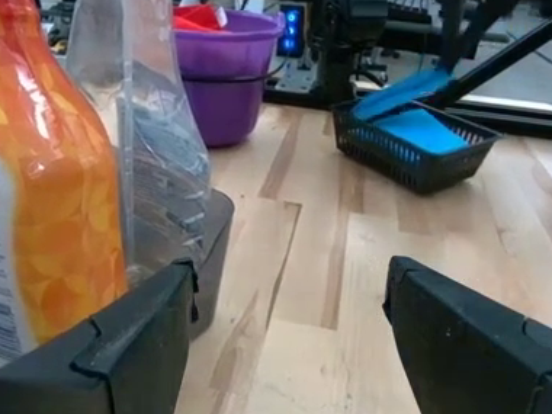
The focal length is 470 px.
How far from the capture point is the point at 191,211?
250mm

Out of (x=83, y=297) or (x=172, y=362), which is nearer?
(x=172, y=362)

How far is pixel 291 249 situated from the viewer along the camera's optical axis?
15.08 inches

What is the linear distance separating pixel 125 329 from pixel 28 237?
0.146 meters

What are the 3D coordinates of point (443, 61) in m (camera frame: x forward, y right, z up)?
(0.474, 0.167, 0.145)

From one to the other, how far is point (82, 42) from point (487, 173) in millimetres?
460

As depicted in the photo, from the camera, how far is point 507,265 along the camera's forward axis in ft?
1.277

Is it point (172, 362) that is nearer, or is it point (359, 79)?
point (172, 362)

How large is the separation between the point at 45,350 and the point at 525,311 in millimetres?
349

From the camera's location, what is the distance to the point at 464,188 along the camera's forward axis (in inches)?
19.96

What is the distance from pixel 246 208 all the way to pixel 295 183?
7.3 cm

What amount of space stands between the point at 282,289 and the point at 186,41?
0.861 ft

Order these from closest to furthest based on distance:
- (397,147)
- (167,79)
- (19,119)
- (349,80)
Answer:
(19,119)
(167,79)
(397,147)
(349,80)

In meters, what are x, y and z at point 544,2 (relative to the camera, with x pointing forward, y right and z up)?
(0.417, 0.235, 0.180)

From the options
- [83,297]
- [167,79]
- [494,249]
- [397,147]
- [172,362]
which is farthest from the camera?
[397,147]

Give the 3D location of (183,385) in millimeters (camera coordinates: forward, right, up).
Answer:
(260, -51, -99)

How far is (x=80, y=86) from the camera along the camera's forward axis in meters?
0.236

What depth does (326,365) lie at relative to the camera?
0.928 feet

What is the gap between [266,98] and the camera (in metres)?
0.698

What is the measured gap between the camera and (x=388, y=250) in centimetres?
39.3

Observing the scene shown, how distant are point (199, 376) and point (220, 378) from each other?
0.45 inches

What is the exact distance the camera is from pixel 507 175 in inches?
21.37
